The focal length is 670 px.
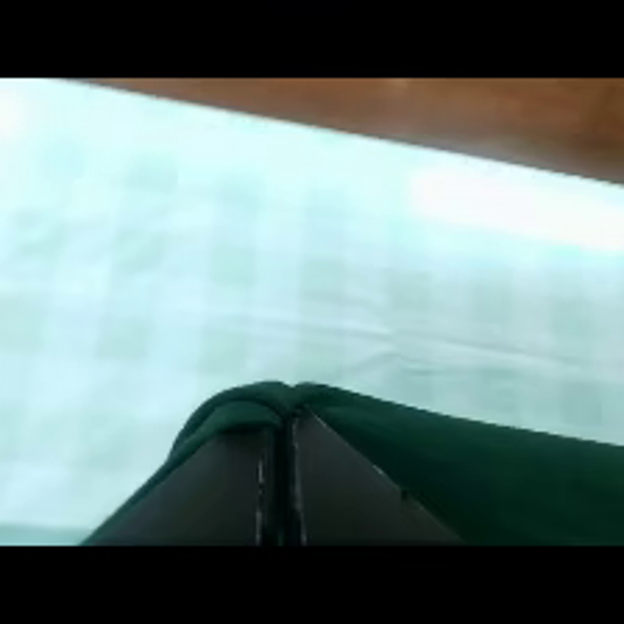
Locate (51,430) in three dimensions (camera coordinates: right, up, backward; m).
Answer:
(-0.174, -0.078, -0.487)

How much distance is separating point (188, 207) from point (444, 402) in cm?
27.6

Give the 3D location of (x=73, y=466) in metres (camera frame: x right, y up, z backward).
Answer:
(-0.155, -0.103, -0.479)

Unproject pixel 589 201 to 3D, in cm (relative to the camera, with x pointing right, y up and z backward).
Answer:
(30.3, 12.3, -68.0)

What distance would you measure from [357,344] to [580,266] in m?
0.247

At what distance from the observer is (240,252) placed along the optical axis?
1.900 ft

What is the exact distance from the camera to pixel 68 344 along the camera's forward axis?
51.7cm

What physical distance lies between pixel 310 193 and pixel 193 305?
0.518 feet

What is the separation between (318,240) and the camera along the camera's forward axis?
0.599 metres

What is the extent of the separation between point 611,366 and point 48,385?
48.1cm

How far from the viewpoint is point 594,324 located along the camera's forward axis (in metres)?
0.620

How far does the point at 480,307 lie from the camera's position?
1.974ft

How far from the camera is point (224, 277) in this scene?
56.6cm

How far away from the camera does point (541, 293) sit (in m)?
0.621

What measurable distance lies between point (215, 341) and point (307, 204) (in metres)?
0.161

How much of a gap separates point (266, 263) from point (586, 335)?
301 millimetres

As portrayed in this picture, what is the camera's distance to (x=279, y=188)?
61.2 centimetres

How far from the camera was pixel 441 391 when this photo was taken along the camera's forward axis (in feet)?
1.837
